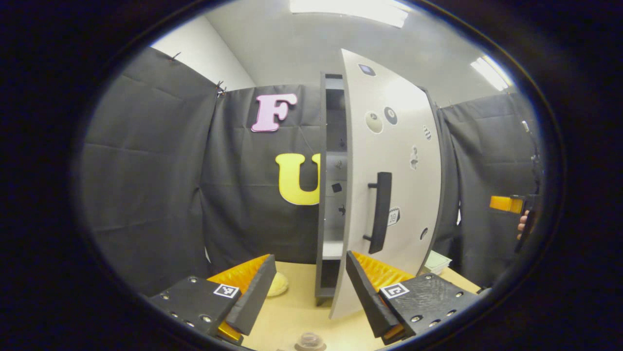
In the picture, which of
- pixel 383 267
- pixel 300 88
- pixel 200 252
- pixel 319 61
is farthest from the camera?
pixel 319 61

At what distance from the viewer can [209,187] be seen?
31.99 inches

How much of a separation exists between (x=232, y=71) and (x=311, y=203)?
2469 mm

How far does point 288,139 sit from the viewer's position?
0.908 metres

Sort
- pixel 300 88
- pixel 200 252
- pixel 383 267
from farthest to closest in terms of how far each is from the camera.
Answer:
pixel 300 88 → pixel 200 252 → pixel 383 267

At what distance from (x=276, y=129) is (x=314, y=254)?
2.951 feet

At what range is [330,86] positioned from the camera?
0.428 meters

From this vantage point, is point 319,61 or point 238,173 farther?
point 319,61

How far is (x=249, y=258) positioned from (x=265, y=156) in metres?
0.731

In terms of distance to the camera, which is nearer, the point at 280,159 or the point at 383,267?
the point at 383,267

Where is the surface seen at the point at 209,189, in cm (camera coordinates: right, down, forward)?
(-62.0, 7.8, 81.2)

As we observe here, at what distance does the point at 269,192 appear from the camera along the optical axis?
0.833 meters

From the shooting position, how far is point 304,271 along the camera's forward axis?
72.4cm

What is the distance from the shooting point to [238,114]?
91.1 cm

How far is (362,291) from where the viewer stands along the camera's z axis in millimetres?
76

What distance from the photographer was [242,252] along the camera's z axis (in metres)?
0.809

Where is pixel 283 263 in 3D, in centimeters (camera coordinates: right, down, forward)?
(-16.4, 58.5, 79.6)

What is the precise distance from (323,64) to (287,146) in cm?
216.1

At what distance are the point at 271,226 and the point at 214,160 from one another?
1.876ft

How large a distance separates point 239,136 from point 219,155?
18.4cm

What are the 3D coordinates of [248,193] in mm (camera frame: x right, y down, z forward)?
(-348, 100, 830)

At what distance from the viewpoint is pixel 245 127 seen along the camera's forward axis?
89.8cm

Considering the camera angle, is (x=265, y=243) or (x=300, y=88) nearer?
(x=265, y=243)
